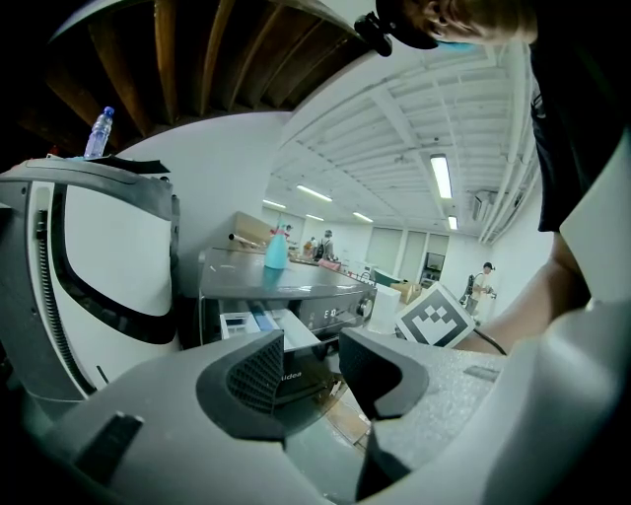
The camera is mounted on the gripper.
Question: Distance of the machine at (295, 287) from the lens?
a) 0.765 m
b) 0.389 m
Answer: b

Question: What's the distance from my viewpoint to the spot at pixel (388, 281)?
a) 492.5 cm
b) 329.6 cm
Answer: a

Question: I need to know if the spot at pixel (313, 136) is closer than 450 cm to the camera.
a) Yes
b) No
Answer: a

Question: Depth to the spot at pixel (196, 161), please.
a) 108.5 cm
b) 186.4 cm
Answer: a

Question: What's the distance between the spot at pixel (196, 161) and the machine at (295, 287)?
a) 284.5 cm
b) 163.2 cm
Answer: b

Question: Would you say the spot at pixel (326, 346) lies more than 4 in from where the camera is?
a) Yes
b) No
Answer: a

